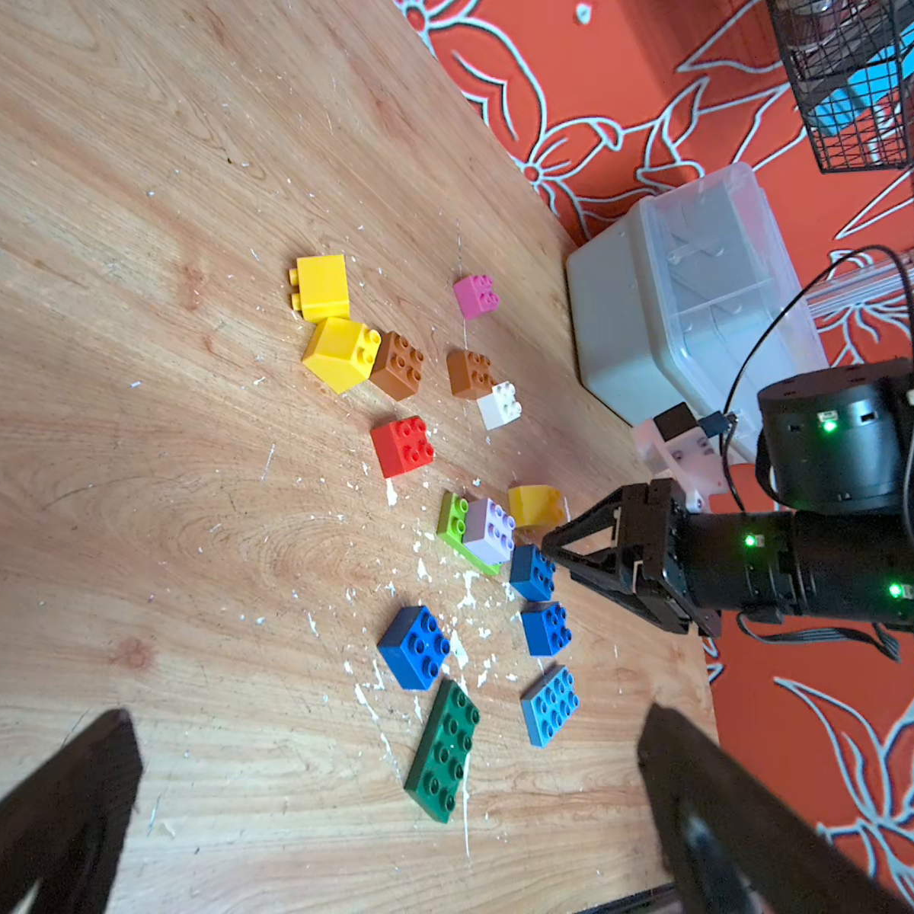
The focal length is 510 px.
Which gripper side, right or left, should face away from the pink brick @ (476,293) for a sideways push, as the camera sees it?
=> left
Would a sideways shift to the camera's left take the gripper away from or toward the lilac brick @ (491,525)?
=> away from
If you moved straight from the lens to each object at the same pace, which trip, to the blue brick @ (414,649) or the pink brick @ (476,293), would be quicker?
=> the blue brick
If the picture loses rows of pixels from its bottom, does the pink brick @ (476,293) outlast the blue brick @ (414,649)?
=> yes
